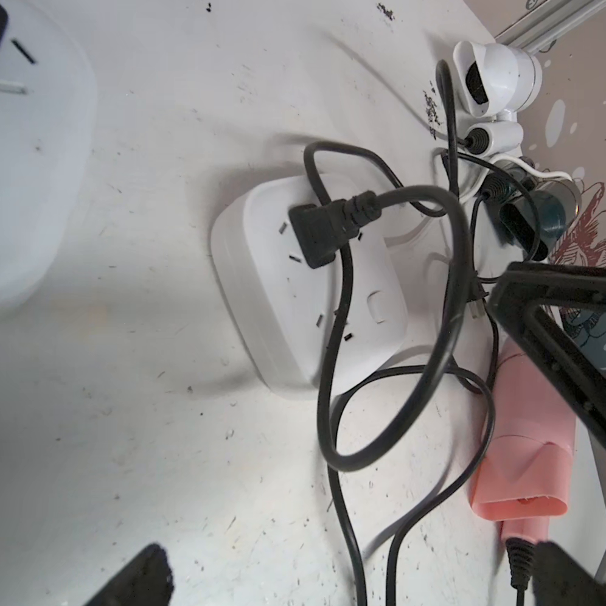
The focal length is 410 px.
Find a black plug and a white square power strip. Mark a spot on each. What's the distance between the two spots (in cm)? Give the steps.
Black plug: pixel (328, 224), depth ≈ 18.6 cm
White square power strip: pixel (279, 296), depth ≈ 17.4 cm
Difference across the image ≈ 3.7 cm
Depth difference = 18.6 - 17.4 = 1.2 cm
Distance = √(difference across the image² + depth difference²) = √(3.7² + 1.2²) = 3.9 cm
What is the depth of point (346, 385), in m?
0.20
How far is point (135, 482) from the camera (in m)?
0.14
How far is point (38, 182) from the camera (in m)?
0.12
